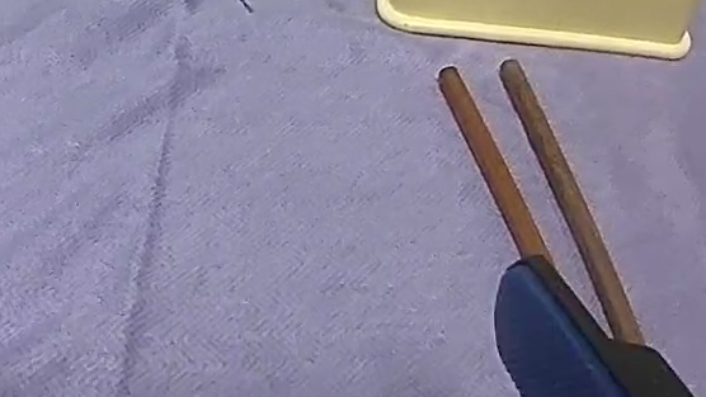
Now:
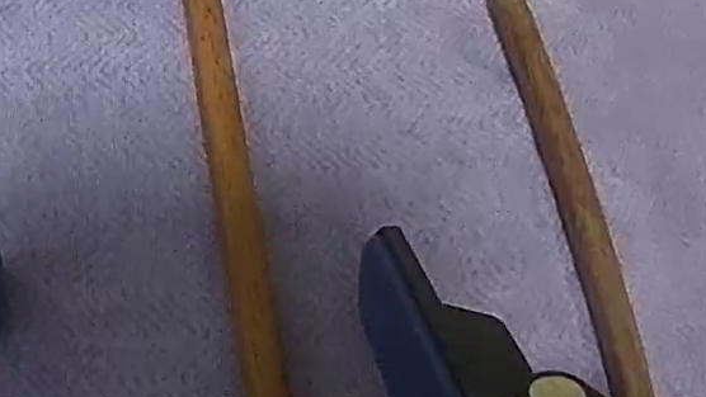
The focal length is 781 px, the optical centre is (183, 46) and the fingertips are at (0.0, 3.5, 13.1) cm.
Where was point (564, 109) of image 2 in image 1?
[549, 128]
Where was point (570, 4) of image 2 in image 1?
[554, 73]
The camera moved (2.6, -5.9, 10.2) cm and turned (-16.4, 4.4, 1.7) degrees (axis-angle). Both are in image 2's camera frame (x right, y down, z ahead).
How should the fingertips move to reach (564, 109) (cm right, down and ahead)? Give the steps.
In image 1: (549, 128)
Lens distortion: large, but it mostly cancels out here
Corrected for the turn = (549, 128) rotated by (16.4, -4.4, -1.7) degrees = (481, -106)
Parallax in y = -106 - 109 = -215 px
Pixels from centre = -106 - 46 = -152 px
Depth = (focal length * move down - pixels from centre * move ahead) / parallax = (781 * (-5.9) - (-152) * 10.2) / (-215) = (-4607.9 - (-1550.4)) / (-215) = -3057.5 / (-215) = 14.2 cm
Right of the camera ~ 7.6 cm
Down from the camera ~ 1.3 cm
From the fingertips = (right, down, depth) - fingertips = (7.6, 1.3, 14.2) - (0.0, 3.5, 13.1) = (7.6, -2.2, 1.1) cm
Would closing now pinch that exact spot? no
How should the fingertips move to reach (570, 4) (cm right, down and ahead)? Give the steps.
In image 1: (554, 73)
Lens distortion: large, but it mostly cancels out here
Corrected for the turn = (554, 73) rotated by (16.4, -4.4, -1.7) degrees = (491, -162)
Parallax in y = -162 - 4 = -166 px
Pixels from centre = -162 - 46 = -208 px
Depth = (focal length * move down - pixels from centre * move ahead) / parallax = (781 * (-5.9) - (-208) * 10.2) / (-166) = (-4607.9 - (-2121.6)) / (-166) = -2486.3 / (-166) = 15.0 cm
Right of the camera ~ 8.2 cm
Down from the camera ~ -0.9 cm
From the fingertips = (right, down, depth) - fingertips = (8.2, -0.9, 15.0) - (0.0, 3.5, 13.1) = (8.2, -4.4, 1.9) cm
Would closing now pinch that exact spot? no
